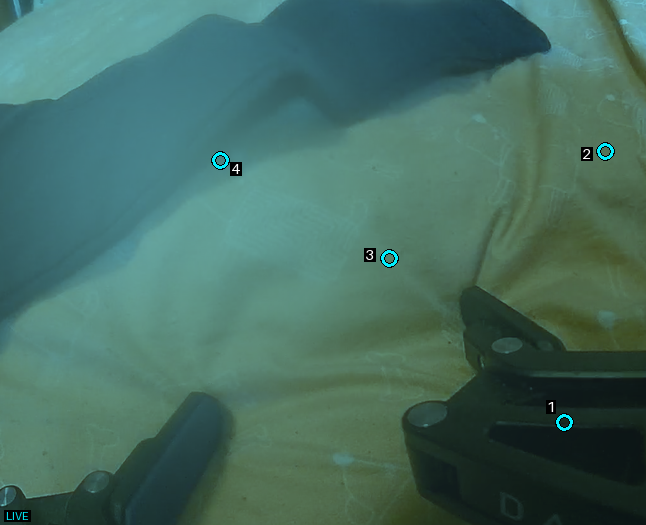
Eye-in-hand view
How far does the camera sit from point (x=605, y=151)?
Point (x=605, y=151) is at a depth of 12 centimetres.
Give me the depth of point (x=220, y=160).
The range from the camera to point (x=220, y=160) is 15 centimetres.
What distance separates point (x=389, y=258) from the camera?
The estimated depth of point (x=389, y=258) from the camera is 12 centimetres.
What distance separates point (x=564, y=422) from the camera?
In camera coordinates, point (x=564, y=422) has a depth of 5 centimetres.
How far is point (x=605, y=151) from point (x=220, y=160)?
The straight-line distance between point (x=605, y=151) and point (x=220, y=160) is 15 centimetres.
